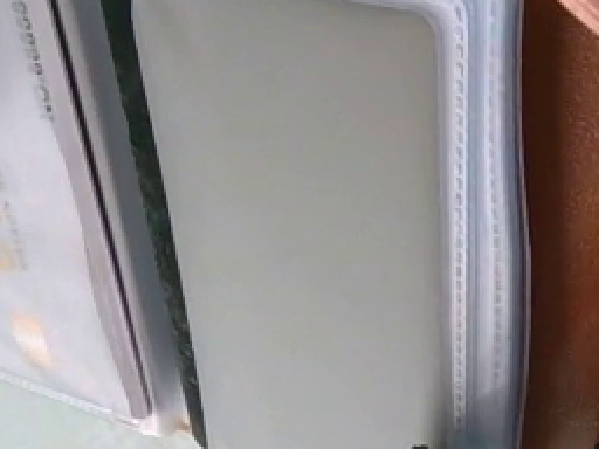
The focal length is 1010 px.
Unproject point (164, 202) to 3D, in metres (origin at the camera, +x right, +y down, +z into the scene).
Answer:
(-0.019, -0.003, 0.163)

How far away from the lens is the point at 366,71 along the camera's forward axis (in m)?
0.128

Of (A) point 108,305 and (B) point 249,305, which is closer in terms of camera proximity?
(B) point 249,305

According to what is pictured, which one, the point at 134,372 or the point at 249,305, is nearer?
the point at 249,305

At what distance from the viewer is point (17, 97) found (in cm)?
17.3

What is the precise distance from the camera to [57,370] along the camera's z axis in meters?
0.203

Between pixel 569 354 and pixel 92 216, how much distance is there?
3.22 inches

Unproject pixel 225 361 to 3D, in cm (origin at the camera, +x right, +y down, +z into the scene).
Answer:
(-1.2, 2.2, 16.9)

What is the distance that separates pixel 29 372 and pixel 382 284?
3.75 inches

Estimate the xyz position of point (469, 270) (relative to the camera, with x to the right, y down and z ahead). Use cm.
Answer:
(2.2, 0.6, 13.1)

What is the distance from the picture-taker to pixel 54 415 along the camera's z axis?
0.783 ft

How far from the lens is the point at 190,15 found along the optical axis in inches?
5.62

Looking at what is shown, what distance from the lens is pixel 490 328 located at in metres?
0.133

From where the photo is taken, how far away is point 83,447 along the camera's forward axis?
0.238 metres

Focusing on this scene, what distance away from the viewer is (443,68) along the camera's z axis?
0.120 meters

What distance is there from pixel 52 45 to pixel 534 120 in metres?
0.075

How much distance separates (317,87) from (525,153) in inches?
1.09

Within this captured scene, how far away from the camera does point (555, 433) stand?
0.144 metres

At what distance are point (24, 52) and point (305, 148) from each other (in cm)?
5.2

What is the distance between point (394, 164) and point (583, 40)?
0.029 metres
